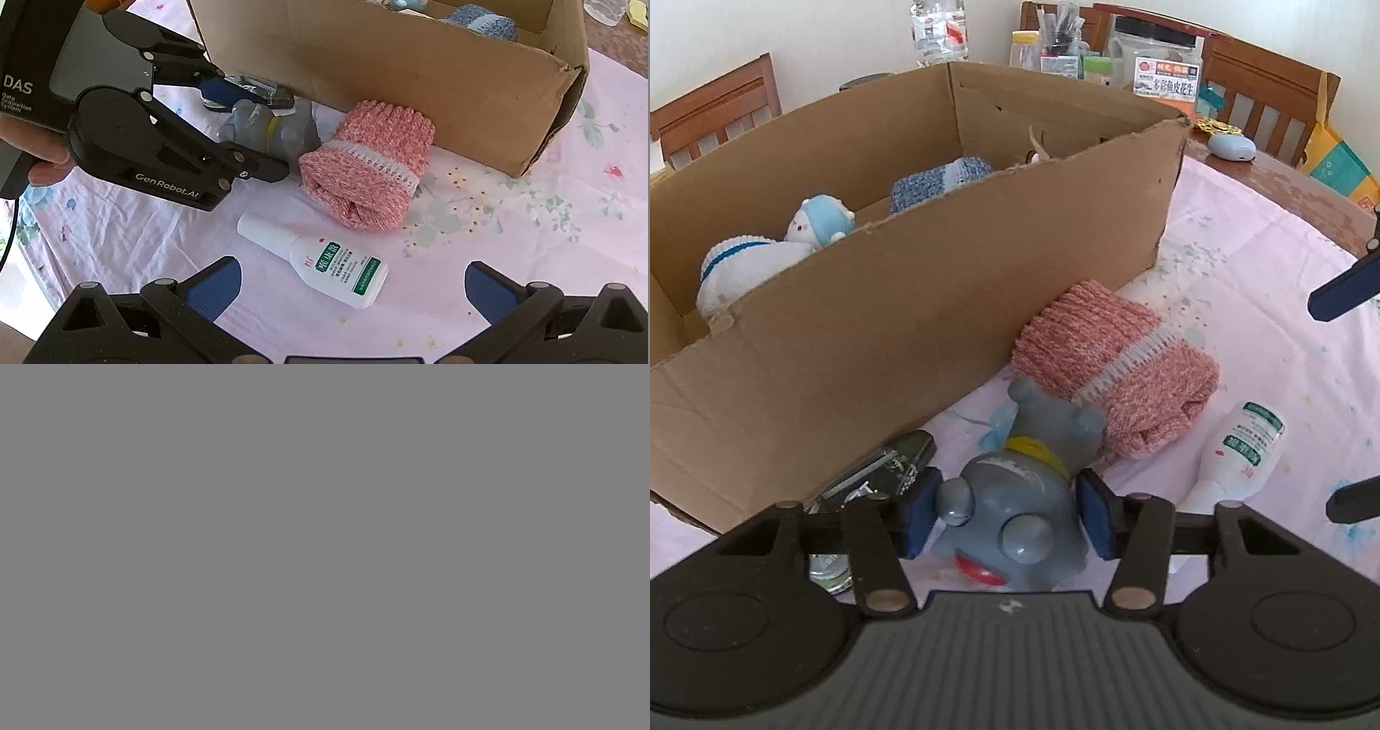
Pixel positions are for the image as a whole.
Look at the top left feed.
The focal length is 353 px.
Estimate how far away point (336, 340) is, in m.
0.179
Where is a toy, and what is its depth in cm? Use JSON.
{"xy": [267, 132], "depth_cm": 21.8}
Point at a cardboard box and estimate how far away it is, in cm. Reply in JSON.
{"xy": [390, 56], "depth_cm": 19.6}
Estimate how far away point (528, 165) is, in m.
0.219
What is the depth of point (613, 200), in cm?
21.7
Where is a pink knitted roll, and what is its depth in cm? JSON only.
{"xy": [371, 164], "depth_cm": 20.1}
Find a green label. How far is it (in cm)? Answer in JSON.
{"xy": [329, 258], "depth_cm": 18.7}
